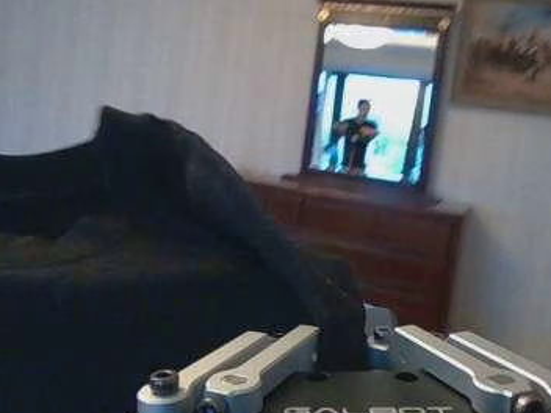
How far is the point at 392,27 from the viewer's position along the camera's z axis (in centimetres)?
316.9

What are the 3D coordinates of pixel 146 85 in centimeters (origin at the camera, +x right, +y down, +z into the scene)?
(-78.0, -74.5, 376.2)

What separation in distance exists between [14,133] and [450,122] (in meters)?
2.82

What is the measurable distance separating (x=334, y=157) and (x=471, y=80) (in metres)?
0.83

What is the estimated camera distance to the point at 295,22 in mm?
3383

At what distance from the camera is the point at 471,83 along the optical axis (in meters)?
3.08

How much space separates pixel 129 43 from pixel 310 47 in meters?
1.17

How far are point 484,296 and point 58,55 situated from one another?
2.98 meters

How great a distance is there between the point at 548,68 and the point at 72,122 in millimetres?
2850

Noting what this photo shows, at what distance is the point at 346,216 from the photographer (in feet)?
9.48

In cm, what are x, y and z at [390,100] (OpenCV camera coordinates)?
(61.6, -56.7, 321.5)

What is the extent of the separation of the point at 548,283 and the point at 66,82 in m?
3.11

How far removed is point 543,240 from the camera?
3037 mm

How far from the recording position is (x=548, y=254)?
3.04m

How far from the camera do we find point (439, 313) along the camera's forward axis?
276.9cm

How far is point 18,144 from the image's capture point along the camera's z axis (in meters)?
4.04

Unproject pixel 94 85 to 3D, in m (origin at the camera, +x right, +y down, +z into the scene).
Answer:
(-1.128, -0.768, 3.891)

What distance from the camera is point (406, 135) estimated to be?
3206 millimetres
